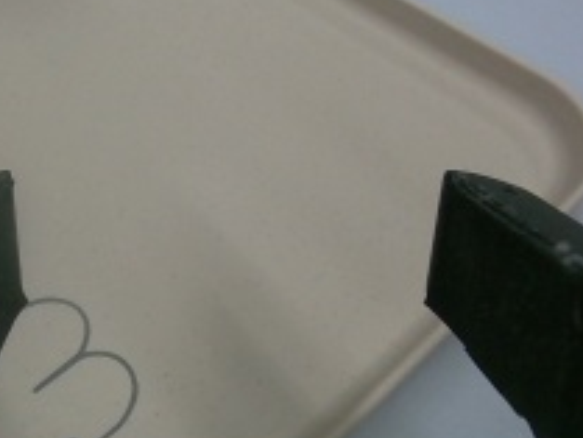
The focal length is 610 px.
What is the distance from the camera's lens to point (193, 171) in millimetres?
199

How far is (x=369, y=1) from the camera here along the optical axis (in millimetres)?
238

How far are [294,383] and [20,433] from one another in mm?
72

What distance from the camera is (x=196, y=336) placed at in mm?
168

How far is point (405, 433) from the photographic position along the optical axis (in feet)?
0.521

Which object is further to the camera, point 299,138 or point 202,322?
point 299,138

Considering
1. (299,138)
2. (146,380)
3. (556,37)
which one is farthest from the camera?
(556,37)

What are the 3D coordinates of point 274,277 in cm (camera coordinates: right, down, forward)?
(-0.5, 1.7, 17.9)

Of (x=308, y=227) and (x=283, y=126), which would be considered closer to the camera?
(x=308, y=227)

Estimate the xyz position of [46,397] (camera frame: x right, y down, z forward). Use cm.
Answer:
(-6.5, 4.8, 15.5)

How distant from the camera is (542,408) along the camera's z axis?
8.4 centimetres

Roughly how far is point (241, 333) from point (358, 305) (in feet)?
0.110

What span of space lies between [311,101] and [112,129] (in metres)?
0.071

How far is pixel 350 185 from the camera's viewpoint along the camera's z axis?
7.79 inches

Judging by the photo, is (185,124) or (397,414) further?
(185,124)

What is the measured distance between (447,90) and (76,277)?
141 mm

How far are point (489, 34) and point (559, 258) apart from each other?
0.184 m

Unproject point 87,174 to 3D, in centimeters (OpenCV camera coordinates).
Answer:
(-6.8, -1.5, 19.6)

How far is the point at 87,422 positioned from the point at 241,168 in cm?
9.1

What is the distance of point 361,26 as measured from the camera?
0.781 ft

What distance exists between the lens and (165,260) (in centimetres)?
18.0

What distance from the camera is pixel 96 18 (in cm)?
23.9

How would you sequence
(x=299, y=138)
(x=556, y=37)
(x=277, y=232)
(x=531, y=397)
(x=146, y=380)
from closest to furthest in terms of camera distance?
1. (x=531, y=397)
2. (x=146, y=380)
3. (x=277, y=232)
4. (x=299, y=138)
5. (x=556, y=37)
